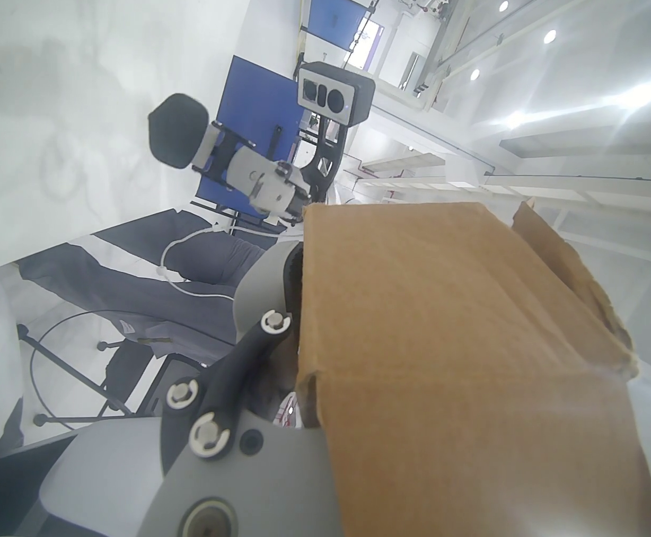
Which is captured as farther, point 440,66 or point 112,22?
point 440,66

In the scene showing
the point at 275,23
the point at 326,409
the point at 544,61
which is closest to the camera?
the point at 326,409

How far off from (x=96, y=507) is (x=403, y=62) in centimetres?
787.8

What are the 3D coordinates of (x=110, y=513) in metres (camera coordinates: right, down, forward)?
(-0.263, 0.302, 0.265)

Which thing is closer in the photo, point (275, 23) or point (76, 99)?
point (76, 99)

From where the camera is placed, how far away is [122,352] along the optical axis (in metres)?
1.112

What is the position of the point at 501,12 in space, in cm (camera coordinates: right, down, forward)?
(313.8, -452.0, 413.1)

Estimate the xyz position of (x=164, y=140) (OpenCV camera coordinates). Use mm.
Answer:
(-134, -107, 198)

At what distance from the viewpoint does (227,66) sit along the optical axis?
53.0 cm

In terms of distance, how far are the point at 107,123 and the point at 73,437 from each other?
51.6cm

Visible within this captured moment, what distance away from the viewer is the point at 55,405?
1.177 meters

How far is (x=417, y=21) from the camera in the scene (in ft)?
18.035

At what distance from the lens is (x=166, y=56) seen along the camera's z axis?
311 millimetres

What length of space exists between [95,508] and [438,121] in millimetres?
6640

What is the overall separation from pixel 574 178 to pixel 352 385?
5.694 metres

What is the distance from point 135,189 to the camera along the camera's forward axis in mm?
351

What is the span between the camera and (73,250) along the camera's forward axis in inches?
30.85

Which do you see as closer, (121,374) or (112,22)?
(112,22)

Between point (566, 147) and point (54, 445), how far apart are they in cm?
627.3

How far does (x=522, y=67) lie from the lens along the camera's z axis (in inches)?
163.37

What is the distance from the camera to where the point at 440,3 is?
199.96 inches

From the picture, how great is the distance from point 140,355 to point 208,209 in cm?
122.2

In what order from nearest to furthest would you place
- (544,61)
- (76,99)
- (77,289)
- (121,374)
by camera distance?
1. (76,99)
2. (77,289)
3. (121,374)
4. (544,61)
